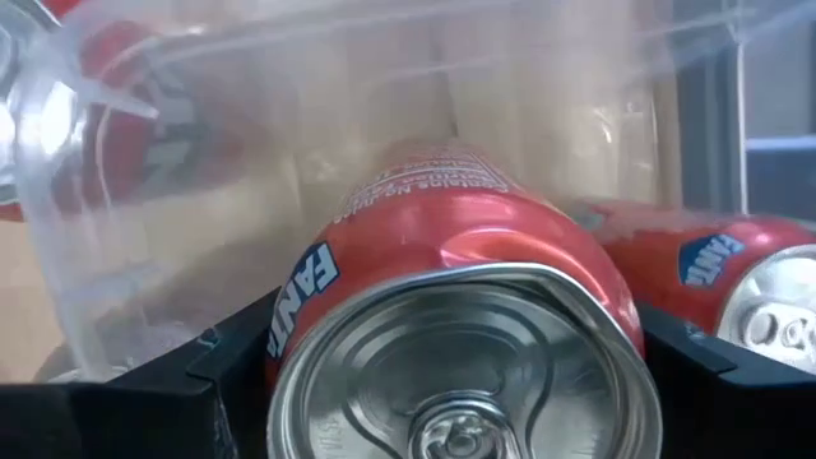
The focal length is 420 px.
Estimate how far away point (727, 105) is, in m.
0.244
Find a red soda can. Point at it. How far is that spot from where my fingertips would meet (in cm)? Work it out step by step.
Where the fingertips would meet: pixel (444, 300), depth ≈ 10.9 cm
Red soda can: pixel (446, 269), depth ≈ 6.0 cm
Ahead = object depth - fingertip depth = 6.0 - 10.9 = -4.9 cm
Right of the fingertips ≈ -0.4 cm
Down from the fingertips ≈ -1.3 cm
Total distance = √(ahead² + right² + down²) = √((-4.9)² + (-0.4)² + (-1.3)²) = 5.1 cm
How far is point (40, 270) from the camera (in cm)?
21.9
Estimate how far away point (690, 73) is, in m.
0.240
